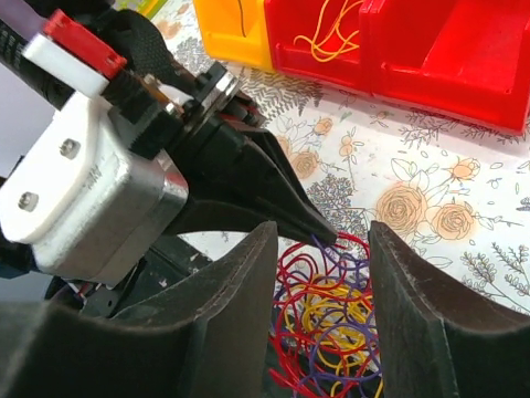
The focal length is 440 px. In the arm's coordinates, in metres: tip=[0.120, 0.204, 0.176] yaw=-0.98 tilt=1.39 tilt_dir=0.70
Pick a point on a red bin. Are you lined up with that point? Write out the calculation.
Red bin: pixel (468, 95)
Where the gripper would land, going straight down: (458, 311)
Offset right in the picture ≈ 0.036 m
Offset up in the picture ≈ 0.130 m
Picture right, in the arm's axes = (cos(yaw), sin(yaw)) = (cos(-0.98), sin(-0.98)) = (0.557, -0.830)
Picture up, in the arm's axes = (-sin(yaw), cos(yaw)) = (0.830, 0.557)
Move = offset right × picture right + offset up × picture up = 0.036 × (0.557, -0.830) + 0.130 × (0.830, 0.557) = (0.128, 0.043) m
New position = tip + move = (0.120, 0.204) + (0.128, 0.043) = (0.248, 0.247) m
Distance to move = √(0.128² + 0.043²) = 0.135 m
Lined up (within 0.02 m)? 0.135 ≥ 0.02, so no
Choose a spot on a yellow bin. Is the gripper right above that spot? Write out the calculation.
Yellow bin: pixel (221, 18)
Where the gripper would land, going straight down: (458, 311)
Offset right in the picture ≈ -0.203 m
Offset up in the picture ≈ 0.325 m
Picture right, in the arm's axes = (cos(yaw), sin(yaw)) = (cos(-0.98), sin(-0.98)) = (0.557, -0.830)
Picture up, in the arm's axes = (-sin(yaw), cos(yaw)) = (0.830, 0.557)
Move = offset right × picture right + offset up × picture up = -0.203 × (0.557, -0.830) + 0.325 × (0.830, 0.557) = (0.157, 0.350) m
New position = tip + move = (0.120, 0.204) + (0.157, 0.350) = (0.277, 0.554) m
Distance to move = √(0.157² + 0.350²) = 0.384 m
Lined up (within 0.02 m)? 0.384 ≥ 0.02, so no
